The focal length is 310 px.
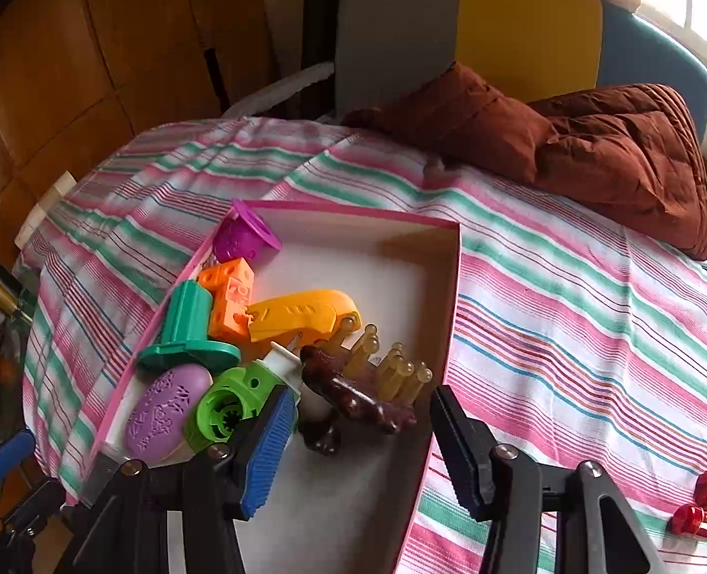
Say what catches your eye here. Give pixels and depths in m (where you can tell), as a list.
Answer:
- green flanged cylinder (187, 329): 0.167 m
- orange perforated block (230, 300): 0.189 m
- striped cloth (593, 285): 0.204 m
- shallow pink-edged cardboard tray (448, 270)
- purple egg-shaped mould (166, 410): 0.142 m

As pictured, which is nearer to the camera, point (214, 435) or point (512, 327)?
point (214, 435)

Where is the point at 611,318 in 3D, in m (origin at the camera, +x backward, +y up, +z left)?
(-0.184, -0.021, -0.208)

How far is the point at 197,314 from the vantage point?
180mm

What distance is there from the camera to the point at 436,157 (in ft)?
1.06

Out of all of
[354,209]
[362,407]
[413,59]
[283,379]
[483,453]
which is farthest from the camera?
[413,59]

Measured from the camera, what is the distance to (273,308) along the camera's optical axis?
18.0cm

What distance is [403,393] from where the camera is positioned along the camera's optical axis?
12.9cm

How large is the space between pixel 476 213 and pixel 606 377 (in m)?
0.17

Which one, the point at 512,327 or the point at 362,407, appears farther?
the point at 512,327

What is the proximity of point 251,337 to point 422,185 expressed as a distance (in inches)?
8.83

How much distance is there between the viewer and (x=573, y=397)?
154 mm

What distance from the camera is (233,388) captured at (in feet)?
0.45

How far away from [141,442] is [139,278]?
186 mm

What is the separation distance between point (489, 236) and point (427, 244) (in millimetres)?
62

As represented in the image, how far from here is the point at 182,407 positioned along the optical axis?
145mm

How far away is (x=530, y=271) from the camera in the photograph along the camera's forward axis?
0.709 ft

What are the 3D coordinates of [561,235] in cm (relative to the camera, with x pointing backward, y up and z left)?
(-23.9, 5.2, -19.3)
